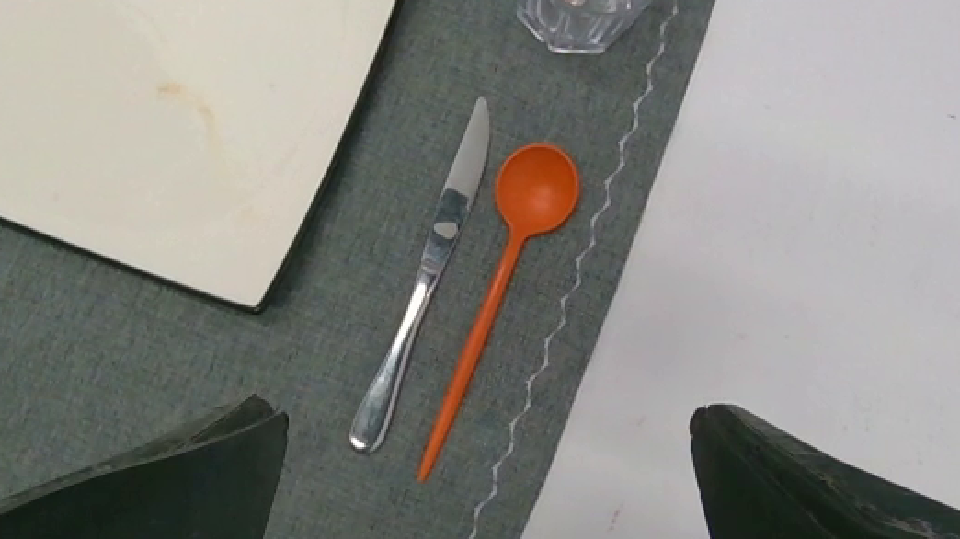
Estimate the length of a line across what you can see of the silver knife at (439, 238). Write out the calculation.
Real size ≈ 18.2 cm
Opposite edges: (360, 451), (488, 111)
Size in the image = √((488 - 360)² + (451 - 111)²) = 363 px
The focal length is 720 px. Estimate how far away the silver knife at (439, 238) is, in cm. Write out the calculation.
Depth = focal length × real size / size in the image = 720 × 18.2 / 363 = 36.1 cm
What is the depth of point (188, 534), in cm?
10.4
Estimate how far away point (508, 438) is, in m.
0.356
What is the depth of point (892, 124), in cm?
39.4
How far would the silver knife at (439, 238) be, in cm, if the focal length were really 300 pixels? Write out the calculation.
Depth = focal length × real size / size in the image = 300 × 18.2 / 363 = 15.0 cm
